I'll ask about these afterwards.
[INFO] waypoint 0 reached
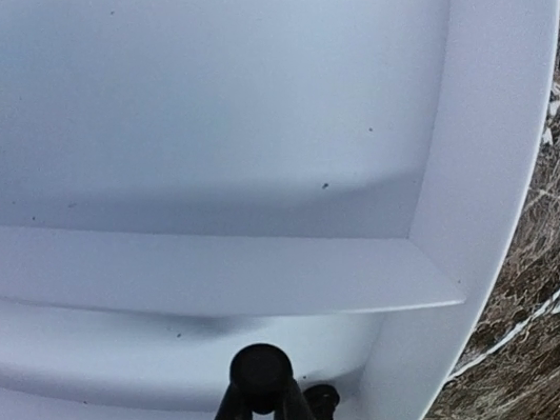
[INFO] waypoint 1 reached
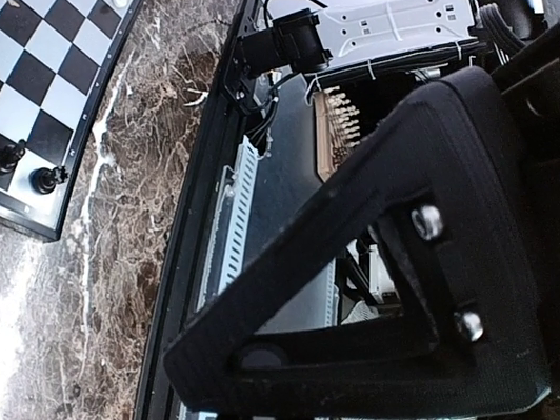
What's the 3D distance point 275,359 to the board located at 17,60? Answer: 9.4 inches
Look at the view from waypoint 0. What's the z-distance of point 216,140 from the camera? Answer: 3.3 inches
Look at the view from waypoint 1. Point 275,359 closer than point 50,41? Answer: yes
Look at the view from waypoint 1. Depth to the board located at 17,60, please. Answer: 7.0 inches
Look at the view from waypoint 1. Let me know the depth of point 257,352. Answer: 3.0 inches
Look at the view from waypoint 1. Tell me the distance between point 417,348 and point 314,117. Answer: 30.8 inches
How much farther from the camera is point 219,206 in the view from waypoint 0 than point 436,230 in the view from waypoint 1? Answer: 1.2 inches
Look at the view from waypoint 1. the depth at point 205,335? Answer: 2.9 inches
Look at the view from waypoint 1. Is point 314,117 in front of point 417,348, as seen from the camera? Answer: no
